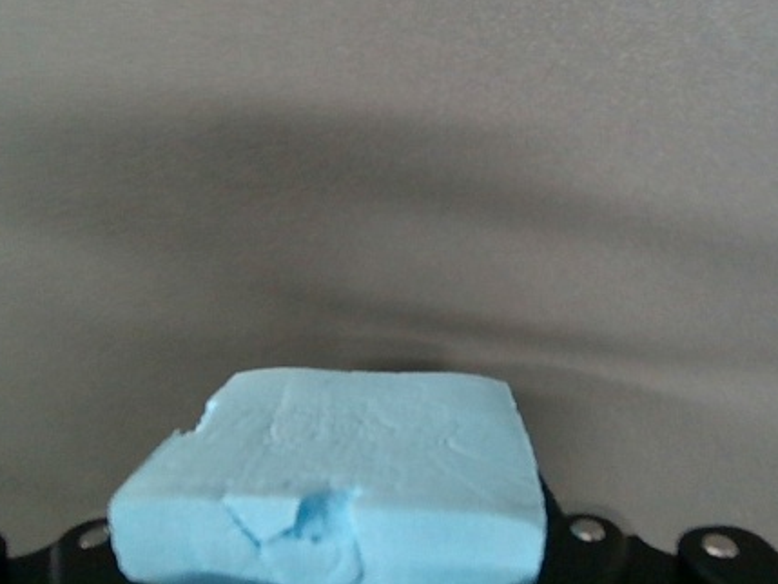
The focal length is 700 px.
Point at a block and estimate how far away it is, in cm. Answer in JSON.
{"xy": [340, 512], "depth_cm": 10.3}
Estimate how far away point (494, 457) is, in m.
0.118
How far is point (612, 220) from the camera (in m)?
0.169
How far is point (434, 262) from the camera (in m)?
0.175
